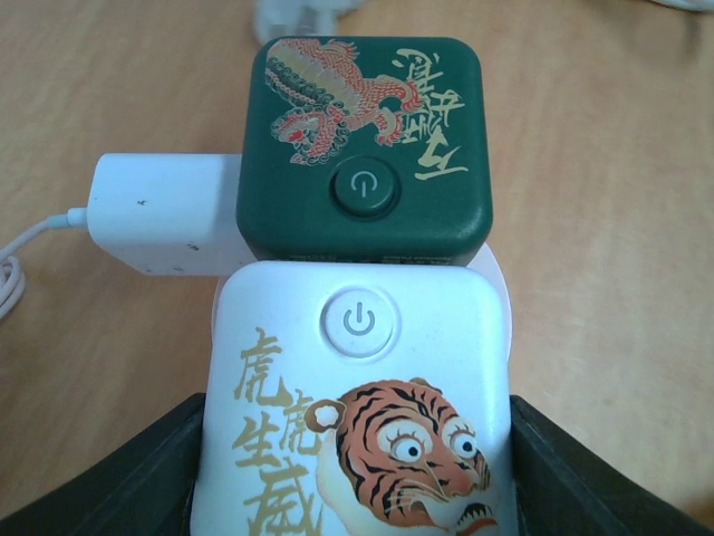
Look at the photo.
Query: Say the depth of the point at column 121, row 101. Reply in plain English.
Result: Somewhere near 20.1 cm.
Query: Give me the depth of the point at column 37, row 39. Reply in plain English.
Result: Close to 21.0 cm.
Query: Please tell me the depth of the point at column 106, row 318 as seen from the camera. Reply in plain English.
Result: Looks like 17.4 cm.
